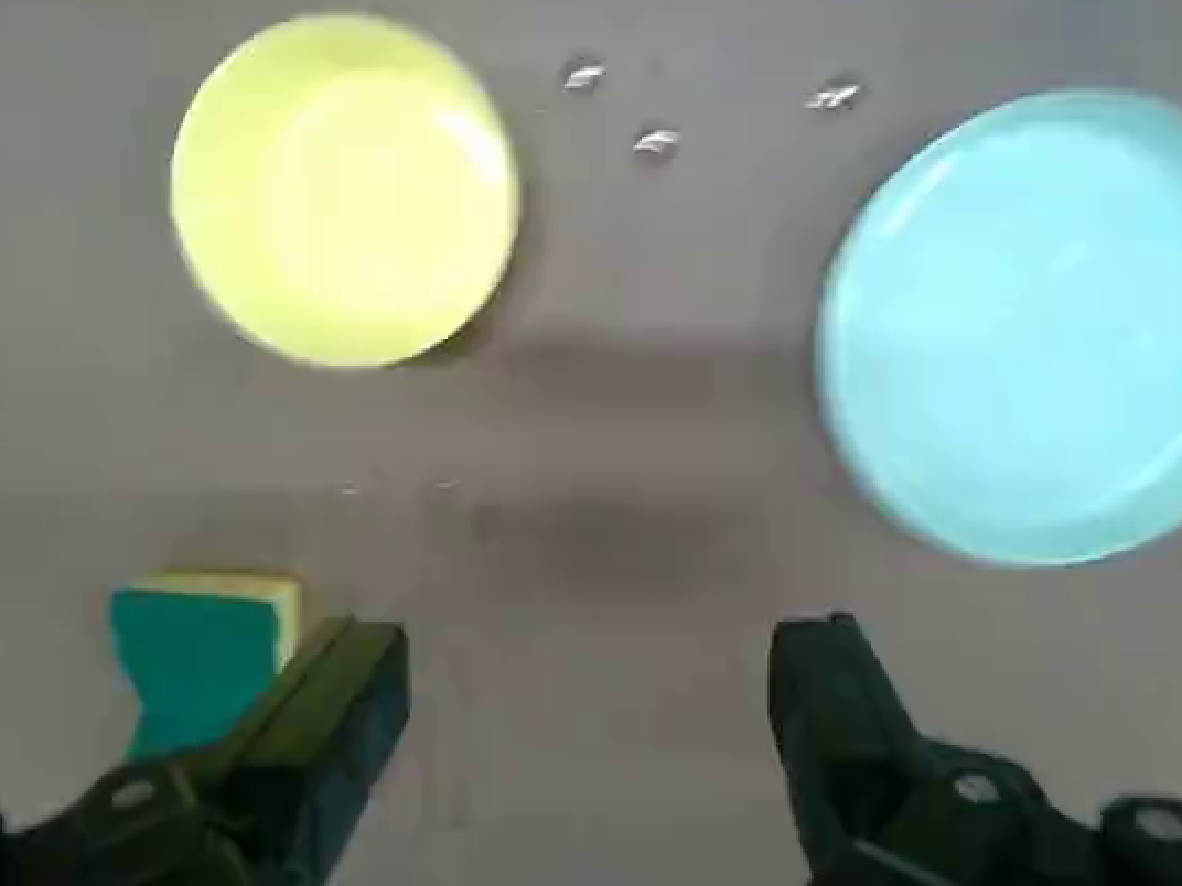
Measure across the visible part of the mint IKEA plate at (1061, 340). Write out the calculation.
Real size ≈ 18.5 cm
Edge pixels: (959, 125), (1163, 531)
Size in pixels = sqrt((1163 - 959)^2 + (531 - 125)^2) = 454 px
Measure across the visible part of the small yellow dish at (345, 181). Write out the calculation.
Real size ≈ 12.0 cm
Edge pixels: (345, 16), (345, 366)
Size in pixels = 366 - 16 = 350 px
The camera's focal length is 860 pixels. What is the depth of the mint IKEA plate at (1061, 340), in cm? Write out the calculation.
Depth = focal length * real size / size in pixels = 860 * 18.5 / 454 = 35.0 cm
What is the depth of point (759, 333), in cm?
34.8
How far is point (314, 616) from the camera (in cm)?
37.0
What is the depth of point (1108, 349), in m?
0.347
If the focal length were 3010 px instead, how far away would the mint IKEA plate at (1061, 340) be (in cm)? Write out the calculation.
Depth = focal length * real size / size in pixels = 3010 * 18.5 / 454 = 122.7 cm
